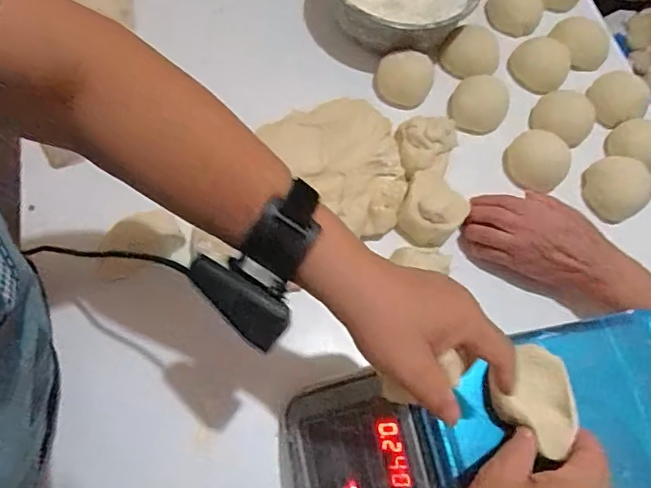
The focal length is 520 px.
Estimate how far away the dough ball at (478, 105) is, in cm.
64.6
